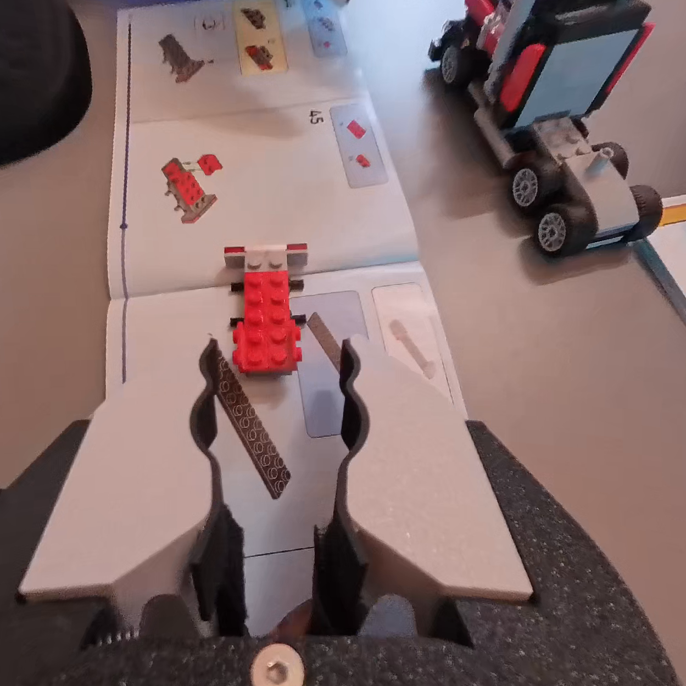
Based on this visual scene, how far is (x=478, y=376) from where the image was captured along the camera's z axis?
16.9cm

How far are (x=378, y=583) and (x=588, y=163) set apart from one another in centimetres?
18.2

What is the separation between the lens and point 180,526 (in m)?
0.066

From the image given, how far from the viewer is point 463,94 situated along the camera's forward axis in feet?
0.782

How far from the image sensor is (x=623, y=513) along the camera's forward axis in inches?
5.96

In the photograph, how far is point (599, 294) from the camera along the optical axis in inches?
7.48

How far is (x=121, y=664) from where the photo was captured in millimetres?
45

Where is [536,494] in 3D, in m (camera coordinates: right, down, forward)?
(0.033, 0.027, 0.081)

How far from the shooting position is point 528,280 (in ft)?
0.624

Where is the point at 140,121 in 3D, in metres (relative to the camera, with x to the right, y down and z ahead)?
(-0.102, -0.108, 0.214)

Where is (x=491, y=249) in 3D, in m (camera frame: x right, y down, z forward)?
(0.059, -0.037, 0.196)

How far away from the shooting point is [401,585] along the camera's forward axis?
0.217 ft

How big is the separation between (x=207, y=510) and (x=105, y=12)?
0.305 meters

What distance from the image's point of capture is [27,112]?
19.1 centimetres
